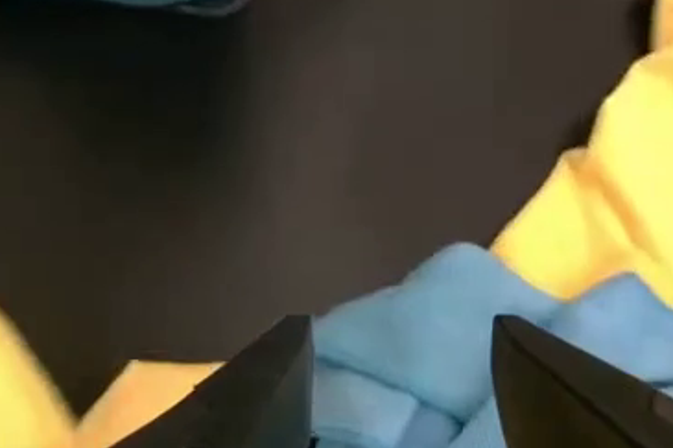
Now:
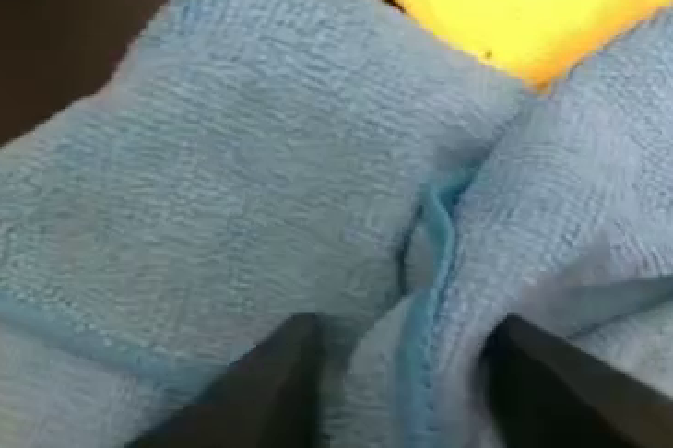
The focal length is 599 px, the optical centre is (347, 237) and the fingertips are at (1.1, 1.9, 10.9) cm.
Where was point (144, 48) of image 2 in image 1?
[419, 274]
